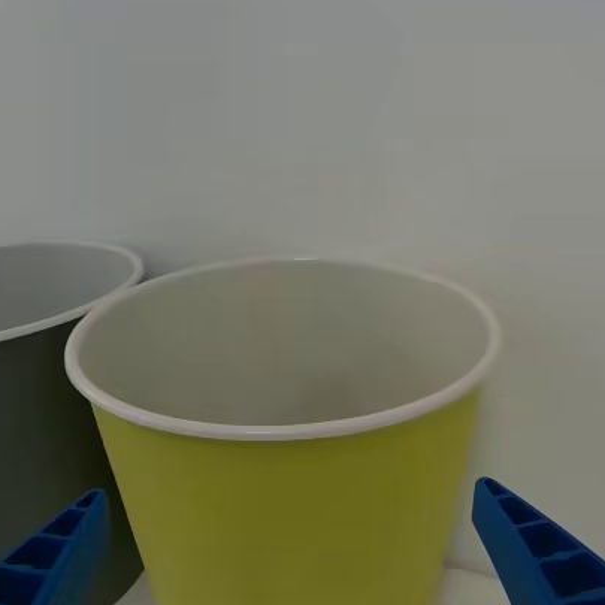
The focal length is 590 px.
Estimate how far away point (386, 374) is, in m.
0.382
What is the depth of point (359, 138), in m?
0.358
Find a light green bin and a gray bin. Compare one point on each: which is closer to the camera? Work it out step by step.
Light green bin: pixel (295, 553), depth ≈ 23.6 cm
Gray bin: pixel (11, 435), depth ≈ 31.4 cm
Depths: 23.6 < 31.4
Closer to the camera: light green bin
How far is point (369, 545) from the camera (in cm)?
24.2
